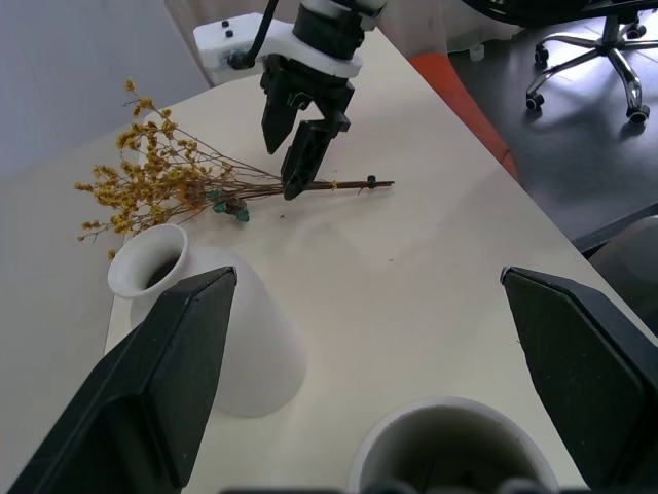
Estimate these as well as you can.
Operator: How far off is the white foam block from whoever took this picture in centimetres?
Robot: I'd need a view that shows the white foam block, and this one doesn't.
Operator: please estimate depth for the office chair
In centimetres, please.
Robot: Somewhere near 154.8 centimeters.
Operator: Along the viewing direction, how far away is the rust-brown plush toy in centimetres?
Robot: I don't see any rust-brown plush toy in this image.
